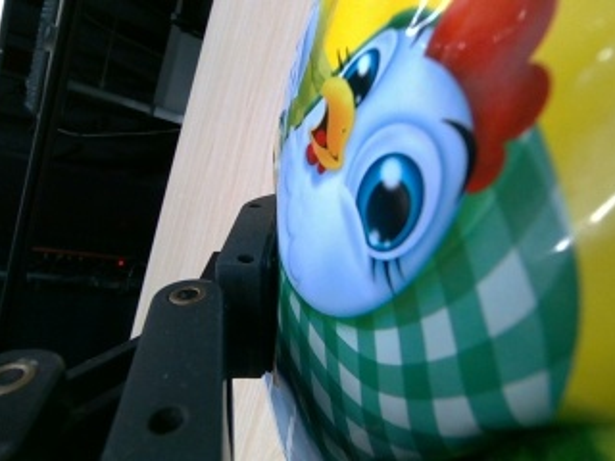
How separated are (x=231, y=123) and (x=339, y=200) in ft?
1.10

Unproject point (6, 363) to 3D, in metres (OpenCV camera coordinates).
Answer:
(-0.049, 0.022, 0.069)

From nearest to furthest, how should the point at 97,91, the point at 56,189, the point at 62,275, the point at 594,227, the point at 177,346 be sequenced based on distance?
the point at 594,227 → the point at 177,346 → the point at 97,91 → the point at 56,189 → the point at 62,275

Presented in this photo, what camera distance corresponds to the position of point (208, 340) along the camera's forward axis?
0.07 meters

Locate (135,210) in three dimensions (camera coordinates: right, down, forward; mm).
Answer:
(-710, -84, 1760)

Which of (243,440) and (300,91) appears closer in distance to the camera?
(300,91)

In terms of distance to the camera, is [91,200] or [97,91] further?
[91,200]

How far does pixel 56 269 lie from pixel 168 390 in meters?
1.99

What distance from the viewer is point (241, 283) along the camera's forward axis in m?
0.09

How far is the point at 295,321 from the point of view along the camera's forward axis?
0.269ft

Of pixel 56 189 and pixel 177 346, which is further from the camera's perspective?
pixel 56 189

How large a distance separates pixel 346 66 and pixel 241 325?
0.06m

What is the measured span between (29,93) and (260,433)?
1.50m

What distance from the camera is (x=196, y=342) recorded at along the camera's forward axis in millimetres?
71

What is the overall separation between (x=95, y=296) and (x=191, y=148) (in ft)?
4.42

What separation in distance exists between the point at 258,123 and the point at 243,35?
0.12m

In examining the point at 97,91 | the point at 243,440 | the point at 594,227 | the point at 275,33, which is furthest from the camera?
the point at 97,91

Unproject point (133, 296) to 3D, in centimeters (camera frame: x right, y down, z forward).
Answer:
(-67.4, 25.8, 165.0)

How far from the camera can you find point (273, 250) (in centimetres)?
10.3

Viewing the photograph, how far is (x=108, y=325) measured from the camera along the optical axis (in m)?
1.56

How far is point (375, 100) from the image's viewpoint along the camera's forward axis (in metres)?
0.07

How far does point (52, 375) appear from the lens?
0.07m

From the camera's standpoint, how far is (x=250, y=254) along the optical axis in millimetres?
96
